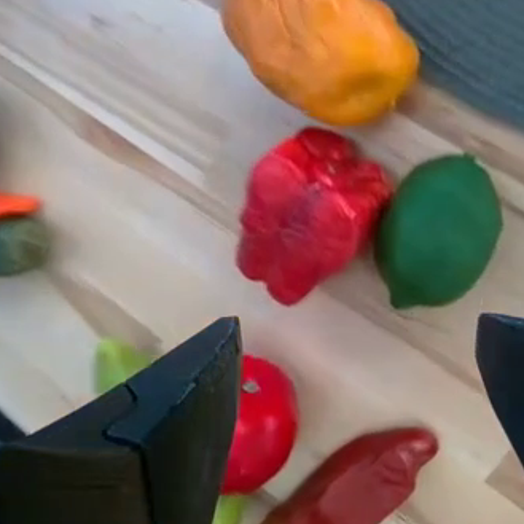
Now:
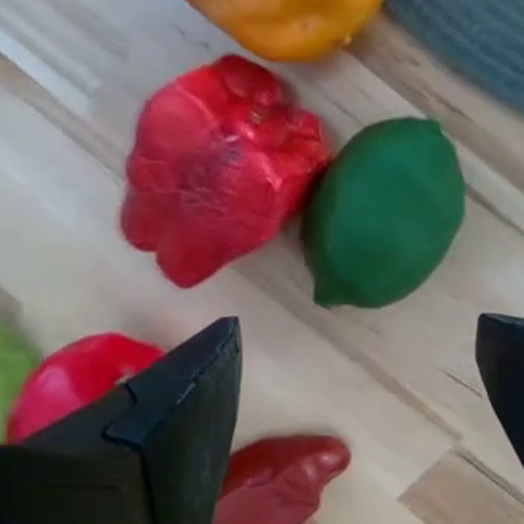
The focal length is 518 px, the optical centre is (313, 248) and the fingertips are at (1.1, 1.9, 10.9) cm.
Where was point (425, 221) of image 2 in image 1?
[471, 232]
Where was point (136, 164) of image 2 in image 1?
[247, 215]
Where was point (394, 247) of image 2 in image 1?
[448, 255]
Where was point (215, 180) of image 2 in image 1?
[306, 219]
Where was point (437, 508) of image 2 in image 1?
[521, 488]
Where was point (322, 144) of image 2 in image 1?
[384, 183]
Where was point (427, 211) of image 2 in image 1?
[471, 224]
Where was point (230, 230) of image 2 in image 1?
[319, 255]
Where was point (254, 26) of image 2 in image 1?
[322, 104]
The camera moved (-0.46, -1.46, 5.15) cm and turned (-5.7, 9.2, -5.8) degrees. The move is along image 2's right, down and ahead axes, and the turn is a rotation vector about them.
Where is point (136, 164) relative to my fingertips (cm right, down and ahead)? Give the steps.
In image 1: (247, 215)
Lens distortion: small, but the parallax is too slight for a reliable depth
Depth by eye ~ 16.0 cm
Right of the camera = (x - centre x) * depth / focal length = (136 - 313) * 16.0 / 518 = -5.5 cm
Down from the camera = (y - centre y) * depth / focal length = (164 - 248) * 16.0 / 518 = -2.6 cm
Offset = (right, down, depth) - fingertips = (-5.5, -2.6, 16.0) - (1.1, 1.9, 10.9) = (-6.6, -4.5, 5.1) cm
Is that point where the fingertips would close? no
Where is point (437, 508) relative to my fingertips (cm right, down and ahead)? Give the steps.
In image 1: (521, 488)
Lens distortion: small
With the camera's turn undone = (521, 488) rotated by (5.7, -9.2, 5.8) degrees = (403, 433)
Shift in y = 433 - 508 = -75 px
Pixels from centre = 433 - 248 = 185 px
Depth = (focal length * move down - pixels from centre * move ahead) / shift = (518 * (-1.46) - 185 * 5.15) / (-75) = (-756.28 - 952.75) / (-75) = -1709.03 / (-75) = 22.8 cm
Right of the camera ~ 5.5 cm
Down from the camera ~ 11.6 cm
Offset = (right, down, depth) - fingertips = (5.5, 11.6, 22.8) - (1.1, 1.9, 10.9) = (4.4, 9.7, 11.9) cm
Is that point where the fingertips would close? no
